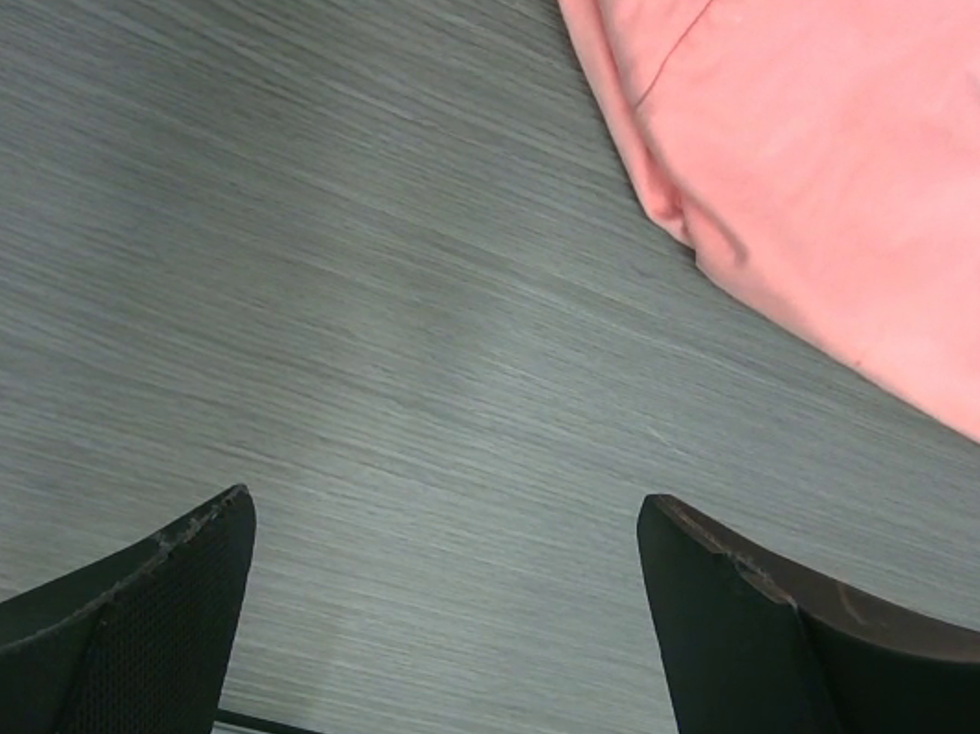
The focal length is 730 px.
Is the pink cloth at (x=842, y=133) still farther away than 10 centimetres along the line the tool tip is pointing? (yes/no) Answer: Yes
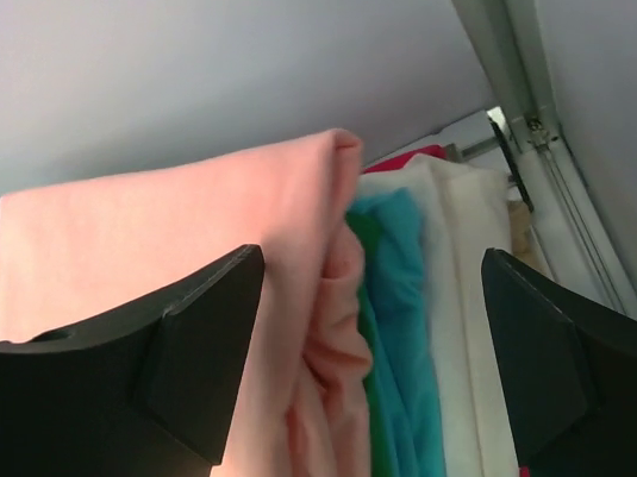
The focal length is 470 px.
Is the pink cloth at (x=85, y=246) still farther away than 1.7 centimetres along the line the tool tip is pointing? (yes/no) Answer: Yes
